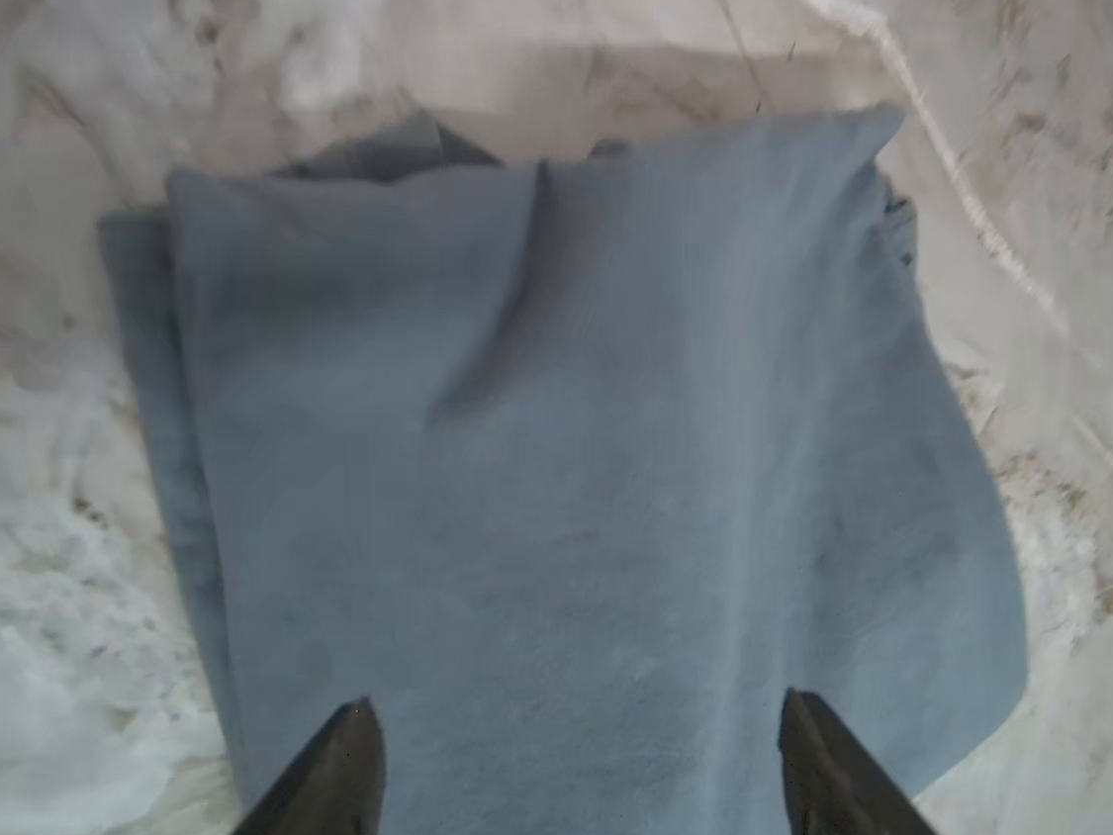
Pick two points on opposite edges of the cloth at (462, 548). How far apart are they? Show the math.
True span: about 23.6 cm
Edges: (189, 612), (969, 432)
Span in the image = sqrt((969 - 189)^2 + (612 - 432)^2) = 800 px
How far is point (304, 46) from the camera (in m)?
0.172
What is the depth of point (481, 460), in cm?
16.2
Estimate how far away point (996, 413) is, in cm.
30.9
